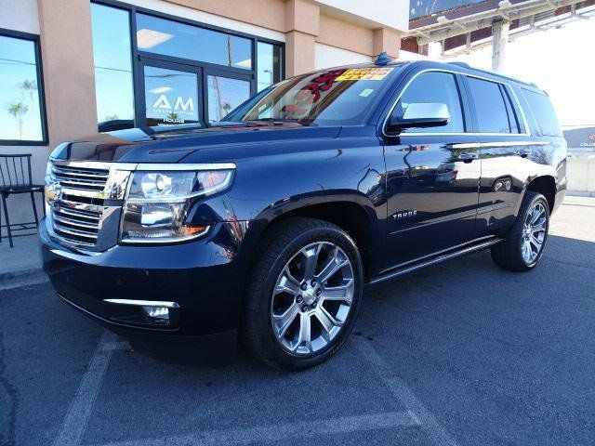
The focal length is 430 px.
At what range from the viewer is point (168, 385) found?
240 centimetres

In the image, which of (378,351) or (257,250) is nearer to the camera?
(257,250)

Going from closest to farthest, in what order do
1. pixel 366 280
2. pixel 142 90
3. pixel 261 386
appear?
pixel 261 386 < pixel 366 280 < pixel 142 90

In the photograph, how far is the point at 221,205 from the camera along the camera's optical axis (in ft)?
6.64

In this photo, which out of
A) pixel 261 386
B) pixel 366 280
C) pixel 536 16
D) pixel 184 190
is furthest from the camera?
pixel 536 16

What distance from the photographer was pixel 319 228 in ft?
8.00

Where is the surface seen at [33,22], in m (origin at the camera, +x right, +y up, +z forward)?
(-3.50, 2.66, 5.74)

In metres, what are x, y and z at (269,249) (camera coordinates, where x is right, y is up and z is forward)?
(-0.15, -0.14, 2.27)

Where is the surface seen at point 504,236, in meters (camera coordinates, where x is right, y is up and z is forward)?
(2.08, -0.14, 4.34)

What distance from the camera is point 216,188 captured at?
2.04 metres

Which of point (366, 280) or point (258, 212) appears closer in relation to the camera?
point (258, 212)

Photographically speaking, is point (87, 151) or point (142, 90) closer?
point (87, 151)

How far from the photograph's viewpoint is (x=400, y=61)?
10.7ft

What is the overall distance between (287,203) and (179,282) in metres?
0.67

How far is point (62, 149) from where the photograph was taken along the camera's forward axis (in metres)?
2.54

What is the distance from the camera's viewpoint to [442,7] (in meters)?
23.8

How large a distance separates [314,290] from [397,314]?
1144 millimetres

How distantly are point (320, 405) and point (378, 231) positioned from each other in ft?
3.64

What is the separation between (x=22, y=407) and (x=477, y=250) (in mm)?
3525

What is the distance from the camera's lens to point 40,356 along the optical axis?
8.95 ft

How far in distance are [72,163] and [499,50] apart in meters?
27.1

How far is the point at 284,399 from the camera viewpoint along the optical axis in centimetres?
230

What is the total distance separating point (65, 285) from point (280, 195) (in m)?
1.23
